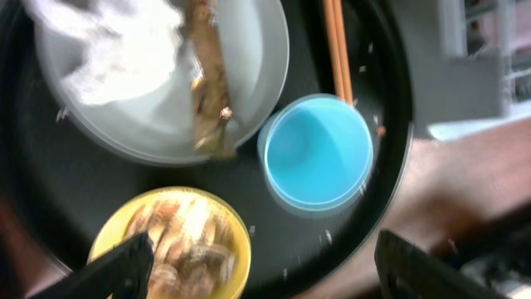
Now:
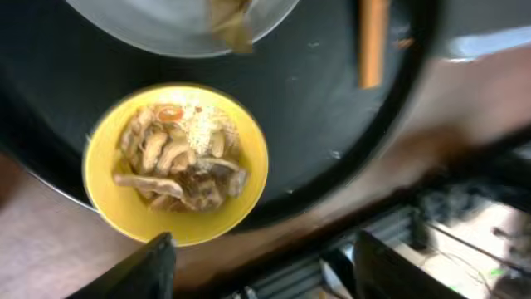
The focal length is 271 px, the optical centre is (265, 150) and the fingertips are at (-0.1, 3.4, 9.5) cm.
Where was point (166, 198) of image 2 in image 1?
[162, 285]
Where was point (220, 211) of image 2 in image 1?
[212, 297]
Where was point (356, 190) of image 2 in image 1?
[356, 271]
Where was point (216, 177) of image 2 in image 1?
[208, 263]
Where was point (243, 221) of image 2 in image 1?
out of view
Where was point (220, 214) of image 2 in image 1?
out of view
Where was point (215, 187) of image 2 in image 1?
[205, 274]
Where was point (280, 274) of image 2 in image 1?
out of view
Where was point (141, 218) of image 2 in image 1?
out of view
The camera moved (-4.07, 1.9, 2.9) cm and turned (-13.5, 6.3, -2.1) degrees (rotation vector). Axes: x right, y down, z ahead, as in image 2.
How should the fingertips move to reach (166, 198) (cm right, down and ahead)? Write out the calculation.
Same point in image 1: (162, 285)
Lens distortion: small
Without the rotation = (162, 285) rotated by (13.5, -6.3, 2.1) degrees = (133, 213)
Disparity in x = 133 - 166 = -33 px
Pixels from centre = 133 - 265 = -132 px
Depth = (focal length * move right - pixels from centre * move ahead) / disparity = (271 * (-4.07) - (-132) * 2.9) / (-33) = (-1102.97 - (-382.8)) / (-33) = -720.17 / (-33) = 21.8 cm
Right of the camera = (x - centre x) * depth / focal length = (166 - 265) * 21.8 / 271 = -8.0 cm
Down from the camera = (y - centre y) * depth / focal length = (198 - 150) * 21.8 / 271 = 3.9 cm
From the fingertips = (right, down, depth) - fingertips = (-8.0, 3.9, 21.8) - (-0.1, 3.4, 9.5) = (-7.9, 0.5, 12.3) cm
Would closing now pinch that exact spot? no
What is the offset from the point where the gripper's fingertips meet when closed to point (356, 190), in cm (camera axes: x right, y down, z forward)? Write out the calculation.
Same point in image 1: (356, 271)
Lens distortion: small
Without the rotation = (356, 271) rotated by (13.5, -6.3, 2.1) degrees = (316, 201)
Disparity in x = 316 - 356 = -40 px
Pixels from centre = 316 - 265 = 51 px
Depth = (focal length * move right - pixels from centre * move ahead) / disparity = (271 * (-4.07) - 51 * 2.9) / (-40) = (-1102.97 - 147.9) / (-40) = -1250.87 / (-40) = 31.3 cm
Right of the camera = (x - centre x) * depth / focal length = (356 - 265) * 31.3 / 271 = 10.5 cm
Down from the camera = (y - centre y) * depth / focal length = (190 - 150) * 31.3 / 271 = 4.6 cm
From the fingertips = (right, down, depth) - fingertips = (10.5, 4.6, 31.3) - (-0.1, 3.4, 9.5) = (10.6, 1.2, 21.8) cm
Would closing now pinch that exact spot? no
